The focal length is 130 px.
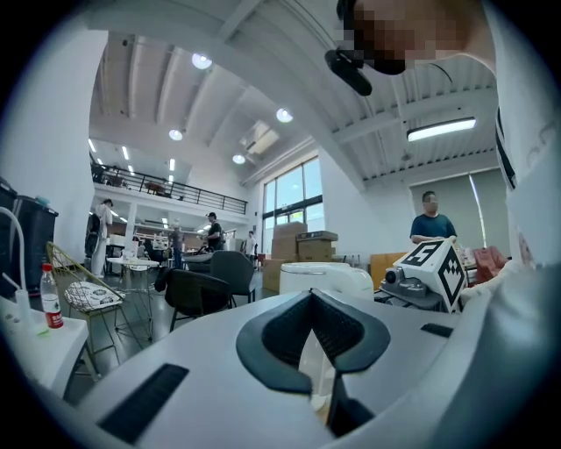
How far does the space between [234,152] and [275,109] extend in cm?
293.9

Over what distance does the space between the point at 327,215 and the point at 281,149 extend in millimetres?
3195

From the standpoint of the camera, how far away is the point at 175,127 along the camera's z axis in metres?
3.917

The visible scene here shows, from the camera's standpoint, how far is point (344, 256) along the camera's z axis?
2925 millimetres

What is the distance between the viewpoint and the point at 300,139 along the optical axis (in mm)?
4291

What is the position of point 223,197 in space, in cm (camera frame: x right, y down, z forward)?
(-270.6, -120.8, 571.1)

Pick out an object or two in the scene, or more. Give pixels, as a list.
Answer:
- kettle (329, 279)

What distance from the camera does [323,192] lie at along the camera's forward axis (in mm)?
3995

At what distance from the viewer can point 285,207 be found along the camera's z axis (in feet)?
17.118

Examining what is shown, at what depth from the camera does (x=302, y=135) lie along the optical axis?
4237 millimetres

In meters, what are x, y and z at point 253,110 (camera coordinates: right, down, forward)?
(-1.013, -3.919, 3.706)

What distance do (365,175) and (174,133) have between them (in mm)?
6104

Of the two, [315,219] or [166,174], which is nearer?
[315,219]

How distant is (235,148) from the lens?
5.465 meters

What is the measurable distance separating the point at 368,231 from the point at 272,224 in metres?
3.653

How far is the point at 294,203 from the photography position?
16.476ft

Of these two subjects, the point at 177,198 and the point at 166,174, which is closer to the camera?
the point at 177,198
